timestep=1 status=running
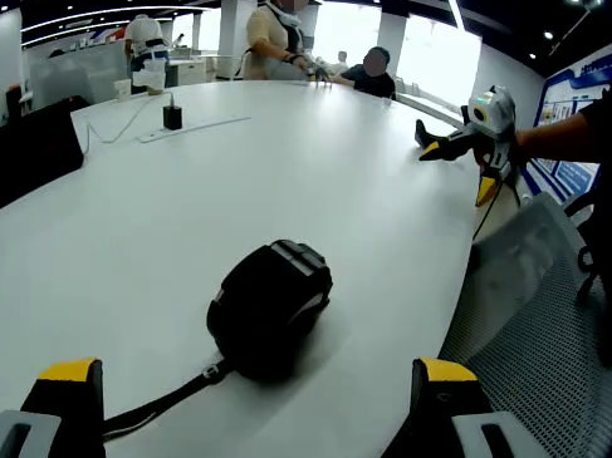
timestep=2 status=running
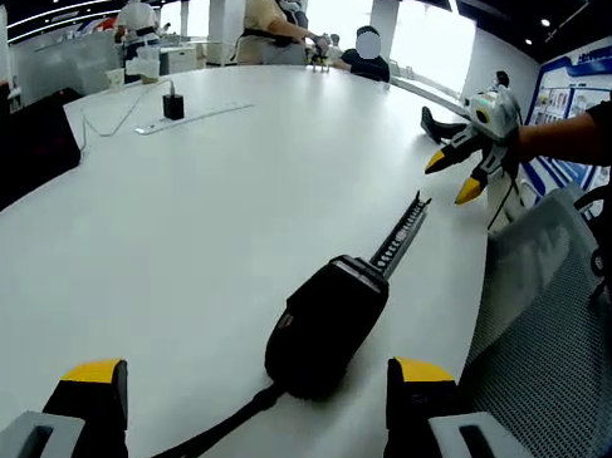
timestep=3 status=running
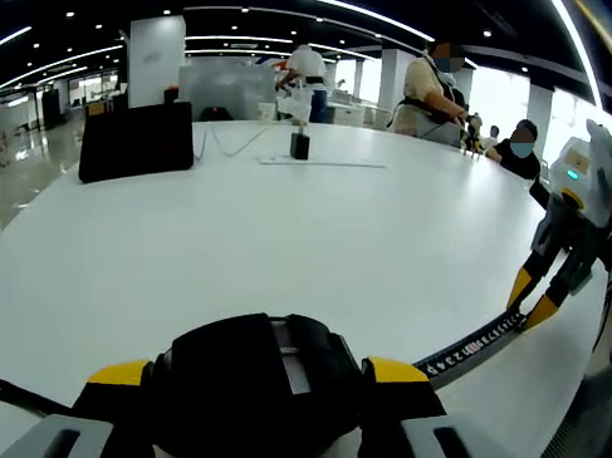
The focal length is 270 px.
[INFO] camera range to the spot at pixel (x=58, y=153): 284.7 cm.
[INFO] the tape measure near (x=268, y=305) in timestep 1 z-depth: 13.4 cm.
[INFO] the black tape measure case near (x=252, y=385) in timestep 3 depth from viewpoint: 6.4 cm.
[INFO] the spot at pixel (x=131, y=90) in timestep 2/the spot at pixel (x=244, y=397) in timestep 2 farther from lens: The spot at pixel (x=131, y=90) in timestep 2.
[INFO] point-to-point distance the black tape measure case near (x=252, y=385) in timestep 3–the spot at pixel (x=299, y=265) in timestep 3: 19.7 cm.
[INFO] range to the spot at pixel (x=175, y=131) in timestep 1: 52.2 cm.
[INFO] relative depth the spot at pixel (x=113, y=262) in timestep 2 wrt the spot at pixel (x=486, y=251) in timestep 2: -14.7 cm.
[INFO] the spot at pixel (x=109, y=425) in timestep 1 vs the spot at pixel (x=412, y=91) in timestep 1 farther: The spot at pixel (x=412, y=91) in timestep 1.
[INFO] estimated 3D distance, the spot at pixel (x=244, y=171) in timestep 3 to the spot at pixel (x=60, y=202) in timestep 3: 34.7 cm.
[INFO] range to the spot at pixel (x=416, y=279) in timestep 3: 26.5 cm.
